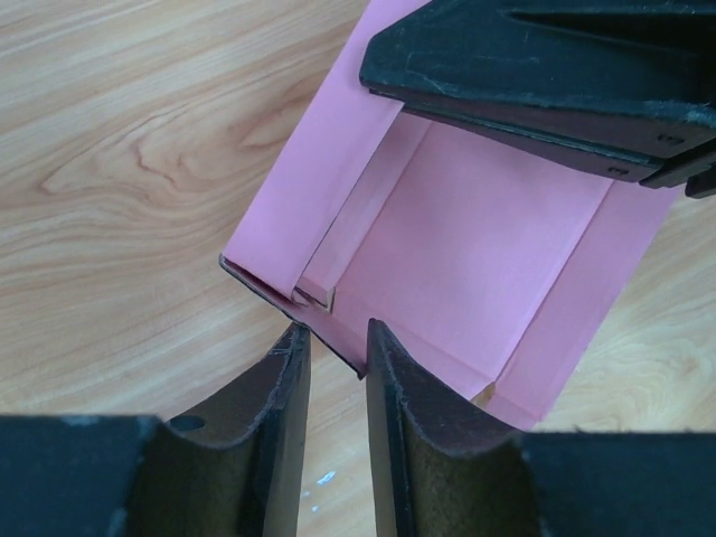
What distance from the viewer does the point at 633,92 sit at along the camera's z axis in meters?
0.11

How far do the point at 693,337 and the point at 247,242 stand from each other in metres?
0.23

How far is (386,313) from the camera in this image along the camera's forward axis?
21.2cm

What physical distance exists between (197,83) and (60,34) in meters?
0.06

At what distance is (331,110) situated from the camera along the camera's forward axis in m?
0.13

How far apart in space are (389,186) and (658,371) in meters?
0.16

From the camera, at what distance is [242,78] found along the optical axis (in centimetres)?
21.0

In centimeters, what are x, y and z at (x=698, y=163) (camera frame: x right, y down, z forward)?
(7.7, -2.4, 11.2)

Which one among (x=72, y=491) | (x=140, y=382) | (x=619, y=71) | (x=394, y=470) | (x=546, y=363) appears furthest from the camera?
(x=546, y=363)

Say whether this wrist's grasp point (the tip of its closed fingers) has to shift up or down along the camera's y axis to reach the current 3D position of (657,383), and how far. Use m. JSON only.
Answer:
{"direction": "down", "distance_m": 0.037}

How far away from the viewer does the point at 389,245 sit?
0.21m

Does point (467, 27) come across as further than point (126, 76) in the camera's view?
No

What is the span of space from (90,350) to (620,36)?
0.21 m

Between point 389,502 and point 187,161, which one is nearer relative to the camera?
point 389,502

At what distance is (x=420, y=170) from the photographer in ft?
0.71

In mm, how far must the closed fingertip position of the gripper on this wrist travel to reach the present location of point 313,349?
63

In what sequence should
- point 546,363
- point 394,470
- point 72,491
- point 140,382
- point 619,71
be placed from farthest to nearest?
point 546,363, point 140,382, point 619,71, point 394,470, point 72,491

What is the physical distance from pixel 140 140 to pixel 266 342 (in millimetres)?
101

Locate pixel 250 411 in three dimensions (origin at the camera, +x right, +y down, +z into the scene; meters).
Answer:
(-0.018, 0.023, 0.079)

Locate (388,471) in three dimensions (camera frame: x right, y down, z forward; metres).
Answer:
(0.005, 0.031, 0.073)

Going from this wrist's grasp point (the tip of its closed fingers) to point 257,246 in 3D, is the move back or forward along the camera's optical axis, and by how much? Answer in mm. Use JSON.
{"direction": "back", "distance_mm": 18}

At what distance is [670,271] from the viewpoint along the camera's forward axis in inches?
9.49

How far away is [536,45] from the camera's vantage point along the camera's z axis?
0.11m

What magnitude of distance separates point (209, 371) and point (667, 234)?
227mm

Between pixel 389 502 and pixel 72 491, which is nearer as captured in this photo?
pixel 72 491

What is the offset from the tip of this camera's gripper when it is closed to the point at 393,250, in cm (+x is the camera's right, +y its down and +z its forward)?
(2.2, -2.7, 6.5)

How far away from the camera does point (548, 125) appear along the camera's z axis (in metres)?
0.12
